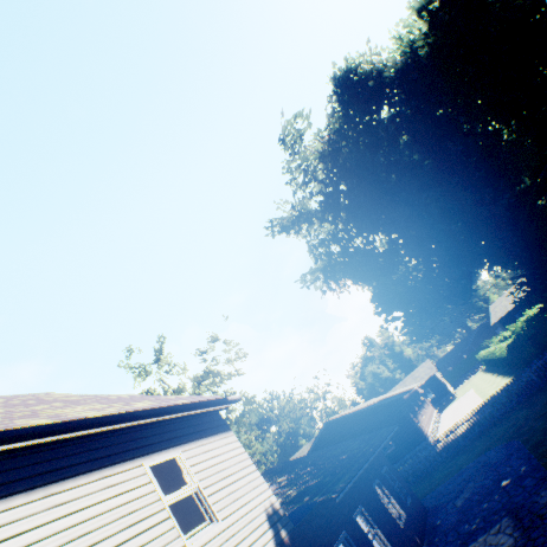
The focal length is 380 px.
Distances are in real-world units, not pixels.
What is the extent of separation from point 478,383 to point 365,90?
38.6 metres

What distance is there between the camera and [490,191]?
26.7 m

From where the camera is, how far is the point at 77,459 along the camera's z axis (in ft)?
18.7

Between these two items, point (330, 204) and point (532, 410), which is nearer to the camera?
point (532, 410)

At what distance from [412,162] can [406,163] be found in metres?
0.41

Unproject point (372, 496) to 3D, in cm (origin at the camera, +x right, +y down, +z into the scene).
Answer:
(345, 773, 1223)

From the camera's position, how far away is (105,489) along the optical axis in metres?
5.64

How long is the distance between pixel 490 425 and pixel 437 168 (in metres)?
17.6

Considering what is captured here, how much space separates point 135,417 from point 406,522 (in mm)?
11410

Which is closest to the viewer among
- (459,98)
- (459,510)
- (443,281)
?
(459,510)

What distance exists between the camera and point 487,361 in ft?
168

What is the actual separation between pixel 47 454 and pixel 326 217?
3341 centimetres

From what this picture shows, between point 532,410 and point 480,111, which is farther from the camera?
point 480,111

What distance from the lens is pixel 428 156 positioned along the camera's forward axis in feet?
104

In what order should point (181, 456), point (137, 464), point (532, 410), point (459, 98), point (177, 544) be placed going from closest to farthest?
point (177, 544) < point (137, 464) < point (181, 456) < point (532, 410) < point (459, 98)

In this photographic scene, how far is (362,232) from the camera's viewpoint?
105 ft

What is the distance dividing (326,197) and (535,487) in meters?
25.2

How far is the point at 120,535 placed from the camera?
522 centimetres

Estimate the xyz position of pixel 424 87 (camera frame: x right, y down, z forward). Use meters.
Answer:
(10.15, -12.28, 25.96)

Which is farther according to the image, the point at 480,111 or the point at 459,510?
the point at 480,111

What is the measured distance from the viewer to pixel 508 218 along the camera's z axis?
29.5 metres

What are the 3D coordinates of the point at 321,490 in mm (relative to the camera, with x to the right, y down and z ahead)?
(1194, 5327, 8747)

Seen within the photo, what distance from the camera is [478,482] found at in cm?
1376
